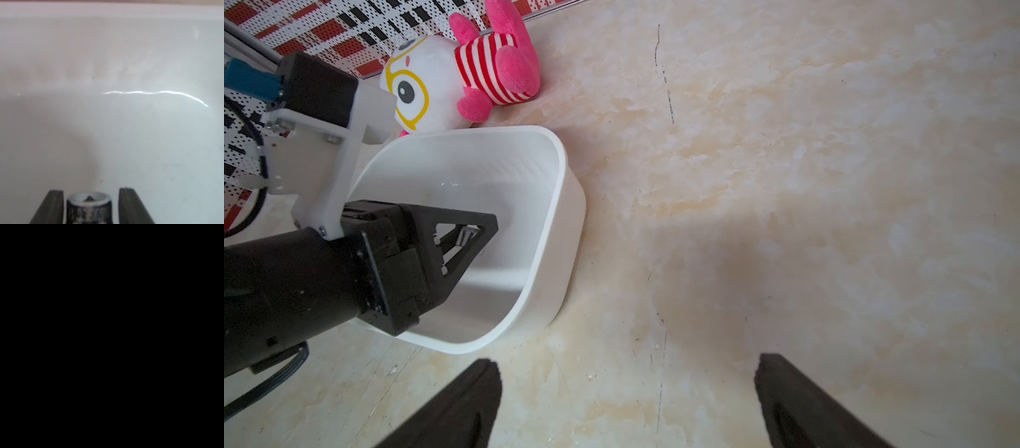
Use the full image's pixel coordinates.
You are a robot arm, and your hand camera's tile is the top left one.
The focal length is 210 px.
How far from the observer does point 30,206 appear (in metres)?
0.117

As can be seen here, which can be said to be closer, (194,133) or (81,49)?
(81,49)

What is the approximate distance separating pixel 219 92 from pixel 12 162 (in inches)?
4.97

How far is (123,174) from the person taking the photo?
12.8 centimetres

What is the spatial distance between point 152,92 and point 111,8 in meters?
0.070

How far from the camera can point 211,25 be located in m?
0.087

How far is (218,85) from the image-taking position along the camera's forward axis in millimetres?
126

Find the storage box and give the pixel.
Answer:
(79, 6)

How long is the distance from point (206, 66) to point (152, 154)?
56 millimetres

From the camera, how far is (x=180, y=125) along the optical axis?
137 mm

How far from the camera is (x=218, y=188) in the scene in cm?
13.8

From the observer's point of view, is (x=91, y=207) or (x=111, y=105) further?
(x=111, y=105)

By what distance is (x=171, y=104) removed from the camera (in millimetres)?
137

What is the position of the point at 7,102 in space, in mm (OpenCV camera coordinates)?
(-62, -5, 118)

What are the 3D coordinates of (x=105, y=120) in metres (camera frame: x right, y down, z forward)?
(-0.004, 0.004, 0.128)

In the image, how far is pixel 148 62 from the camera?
0.361 ft

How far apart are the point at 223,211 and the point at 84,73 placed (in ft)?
0.361

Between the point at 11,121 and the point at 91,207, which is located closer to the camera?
the point at 91,207
